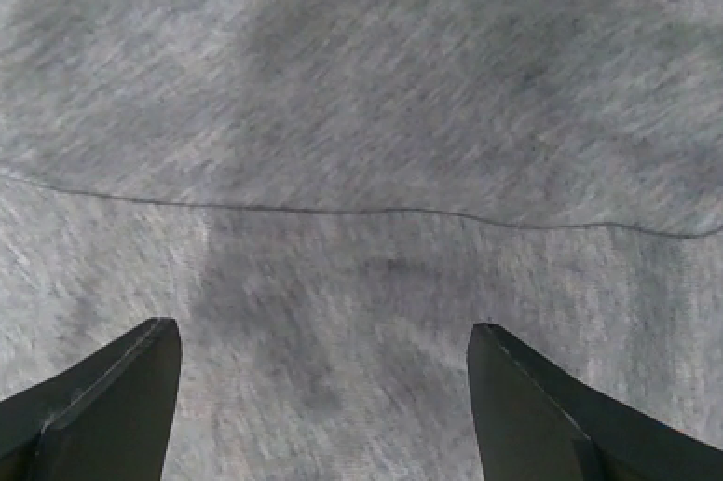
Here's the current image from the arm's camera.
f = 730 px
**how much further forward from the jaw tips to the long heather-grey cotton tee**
5.8 centimetres

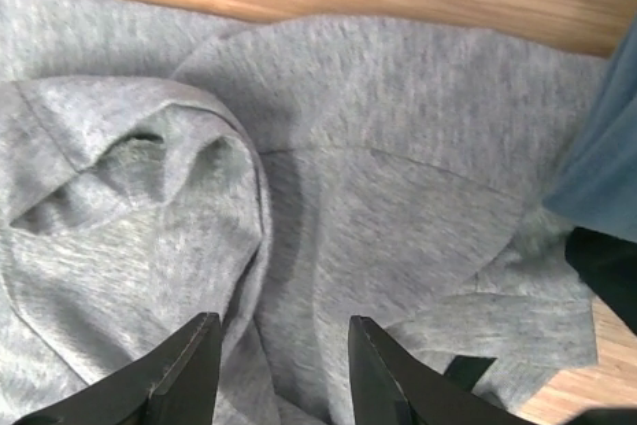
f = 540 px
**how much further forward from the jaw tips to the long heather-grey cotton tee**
5.9 centimetres

